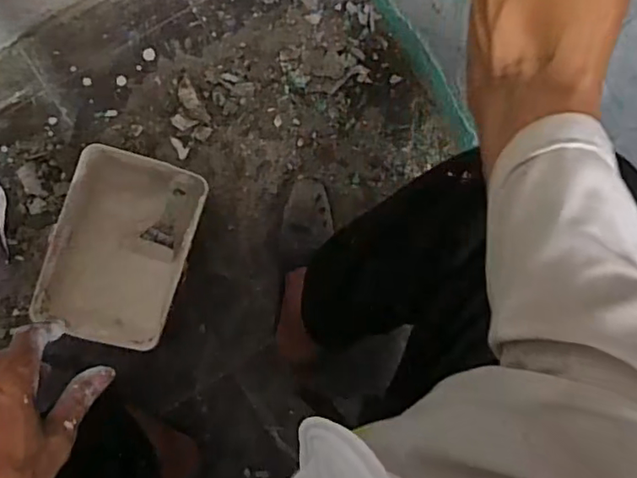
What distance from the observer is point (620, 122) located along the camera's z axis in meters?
0.610

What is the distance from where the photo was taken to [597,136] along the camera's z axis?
0.310 metres

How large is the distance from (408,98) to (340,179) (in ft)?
0.566

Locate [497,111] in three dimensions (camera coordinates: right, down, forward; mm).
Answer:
(113, -81, 361)

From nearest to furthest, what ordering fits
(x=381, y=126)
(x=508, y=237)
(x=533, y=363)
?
(x=533, y=363), (x=508, y=237), (x=381, y=126)

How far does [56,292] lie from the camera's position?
762mm

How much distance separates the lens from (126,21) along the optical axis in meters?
0.819

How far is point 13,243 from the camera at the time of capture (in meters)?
0.786

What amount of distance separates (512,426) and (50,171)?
0.741m

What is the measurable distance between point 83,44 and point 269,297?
1.544 ft

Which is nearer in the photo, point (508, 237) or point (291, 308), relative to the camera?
point (508, 237)

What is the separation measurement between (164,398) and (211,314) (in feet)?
0.453

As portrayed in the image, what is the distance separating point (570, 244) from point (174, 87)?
2.230ft

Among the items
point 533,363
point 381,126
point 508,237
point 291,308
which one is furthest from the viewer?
point 381,126

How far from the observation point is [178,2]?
2.750 ft

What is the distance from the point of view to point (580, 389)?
0.241 m

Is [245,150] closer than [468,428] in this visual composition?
No

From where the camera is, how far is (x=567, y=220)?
0.928 ft

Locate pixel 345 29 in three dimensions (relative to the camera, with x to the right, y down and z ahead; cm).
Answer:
(4.2, -32.9, 87.8)

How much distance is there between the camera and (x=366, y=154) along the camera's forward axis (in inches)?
35.22

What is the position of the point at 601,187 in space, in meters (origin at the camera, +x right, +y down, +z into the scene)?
(0.146, -0.027, 0.297)

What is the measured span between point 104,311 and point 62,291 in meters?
0.063

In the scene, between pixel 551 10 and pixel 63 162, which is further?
pixel 63 162
